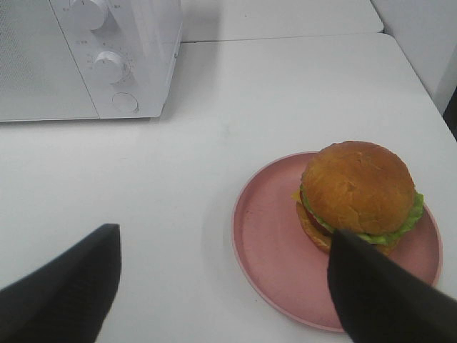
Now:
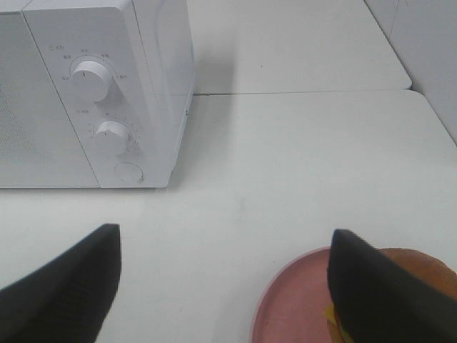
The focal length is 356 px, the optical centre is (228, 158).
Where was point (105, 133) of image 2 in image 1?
[103, 61]
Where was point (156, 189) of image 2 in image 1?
[150, 121]
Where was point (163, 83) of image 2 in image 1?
[153, 20]
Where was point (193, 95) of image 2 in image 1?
[181, 42]
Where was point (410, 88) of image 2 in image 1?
[382, 31]
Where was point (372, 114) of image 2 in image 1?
[345, 54]
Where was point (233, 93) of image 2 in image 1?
[218, 40]
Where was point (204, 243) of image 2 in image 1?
[194, 160]
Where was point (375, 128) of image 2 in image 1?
[348, 66]
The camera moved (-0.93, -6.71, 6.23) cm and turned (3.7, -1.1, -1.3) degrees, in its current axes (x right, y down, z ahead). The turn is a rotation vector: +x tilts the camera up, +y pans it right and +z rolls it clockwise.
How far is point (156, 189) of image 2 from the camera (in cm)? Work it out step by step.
Match in image 1: (150, 121)
Lens distortion: small
Without the rotation = (150, 121) rotated by (-3.7, 1.1, 1.3) degrees = (158, 143)
Shift in y = 143 - 189 = -46 px
Pixels from centre = 143 - 158 = -15 px
Depth = (focal length × move down - pixels from centre × move ahead) / shift = (356 × (-6.71) - (-15) × 6.23) / (-46) = (-2388.76 - (-93.45)) / (-46) = -2295.31 / (-46) = 49.9 cm
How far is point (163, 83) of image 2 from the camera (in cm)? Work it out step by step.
Match in image 1: (153, 20)
Lens distortion: small
Without the rotation = (153, 20) rotated by (-3.7, 1.1, 1.3) degrees = (165, 45)
Shift in y = 45 - 83 = -38 px
Pixels from centre = 45 - 158 = -113 px
Depth = (focal length × move down - pixels from centre × move ahead) / shift = (356 × (-6.71) - (-113) × 6.23) / (-38) = (-2388.76 - (-703.99)) / (-38) = -1684.77 / (-38) = 44.3 cm
